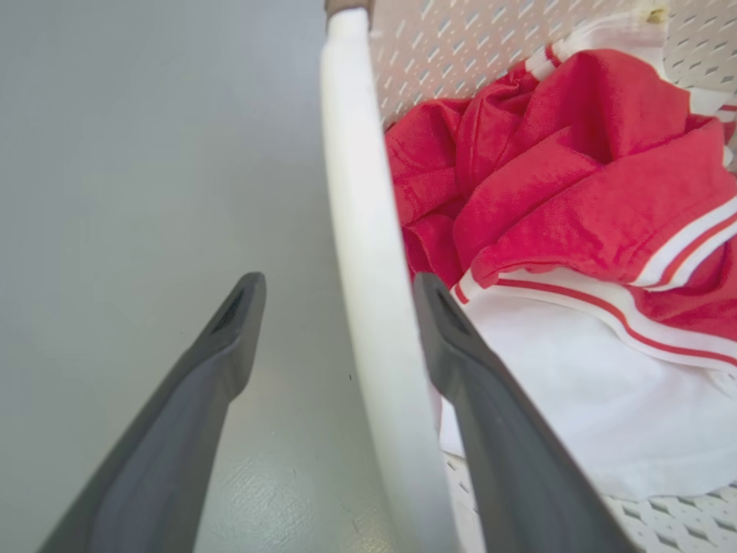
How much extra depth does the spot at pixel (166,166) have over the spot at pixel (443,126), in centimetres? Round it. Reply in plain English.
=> It's 3 cm farther away.
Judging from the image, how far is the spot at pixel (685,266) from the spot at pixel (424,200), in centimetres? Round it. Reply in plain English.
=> It comes to 10 cm.
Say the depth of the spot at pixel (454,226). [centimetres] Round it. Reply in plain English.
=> 17 cm from the camera.
